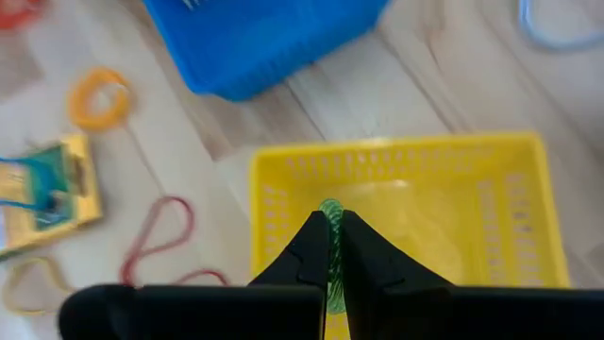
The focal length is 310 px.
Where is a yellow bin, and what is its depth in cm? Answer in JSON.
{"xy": [491, 222], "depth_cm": 19.0}
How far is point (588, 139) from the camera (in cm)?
20.7
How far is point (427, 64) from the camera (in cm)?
22.6
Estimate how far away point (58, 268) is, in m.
0.227
